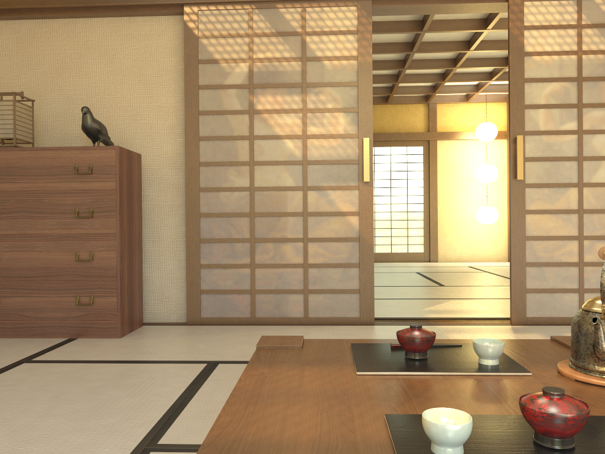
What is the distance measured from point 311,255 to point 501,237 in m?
6.85

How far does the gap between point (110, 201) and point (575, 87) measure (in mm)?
3169

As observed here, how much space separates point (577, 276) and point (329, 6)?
2.53 meters

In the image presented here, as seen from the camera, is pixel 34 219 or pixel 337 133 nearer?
pixel 34 219

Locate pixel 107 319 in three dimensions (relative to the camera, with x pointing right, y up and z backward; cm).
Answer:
(-120, -57, -324)

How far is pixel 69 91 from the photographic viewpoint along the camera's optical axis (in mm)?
3846

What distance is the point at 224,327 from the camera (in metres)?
3.57

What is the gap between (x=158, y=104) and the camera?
3815 millimetres

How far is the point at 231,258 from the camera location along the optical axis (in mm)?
3692

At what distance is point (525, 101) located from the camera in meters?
3.59

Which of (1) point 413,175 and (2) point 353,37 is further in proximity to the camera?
(1) point 413,175

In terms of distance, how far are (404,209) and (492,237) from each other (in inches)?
65.7

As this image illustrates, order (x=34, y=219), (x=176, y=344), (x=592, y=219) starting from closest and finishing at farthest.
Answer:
(x=176, y=344) → (x=34, y=219) → (x=592, y=219)

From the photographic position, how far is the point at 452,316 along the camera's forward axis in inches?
154

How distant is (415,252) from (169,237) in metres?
6.56

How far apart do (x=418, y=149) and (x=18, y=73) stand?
712 centimetres

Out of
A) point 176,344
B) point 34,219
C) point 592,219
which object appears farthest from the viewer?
point 592,219

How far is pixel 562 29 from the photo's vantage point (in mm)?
3581

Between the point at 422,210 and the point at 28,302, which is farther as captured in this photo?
the point at 422,210

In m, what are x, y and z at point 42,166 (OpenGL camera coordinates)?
(-1.62, 0.38, -3.26)

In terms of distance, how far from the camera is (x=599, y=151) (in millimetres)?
3573

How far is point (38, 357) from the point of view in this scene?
2.77 meters

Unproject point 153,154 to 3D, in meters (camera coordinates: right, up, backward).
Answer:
(-1.08, 0.53, -3.82)
